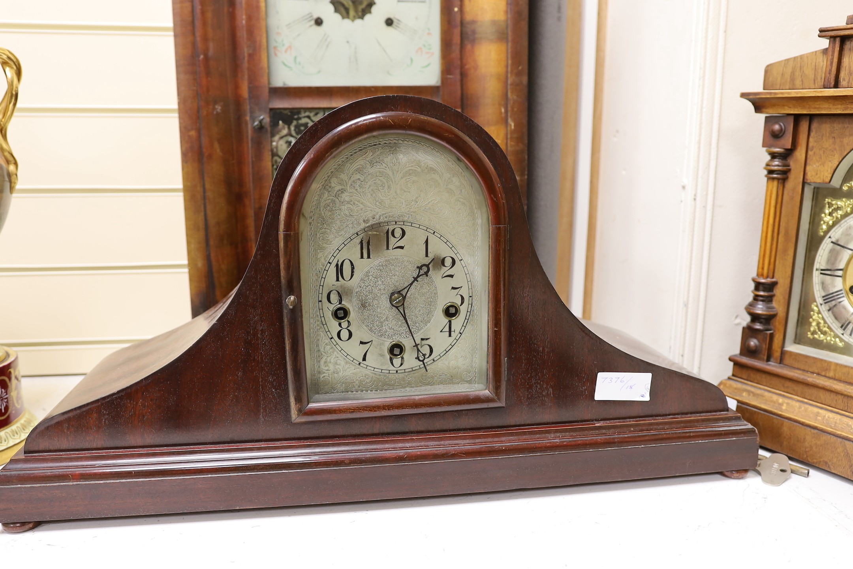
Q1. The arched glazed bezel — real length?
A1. 202 millimetres

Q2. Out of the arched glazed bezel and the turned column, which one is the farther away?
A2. the turned column

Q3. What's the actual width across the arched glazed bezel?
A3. 143 millimetres

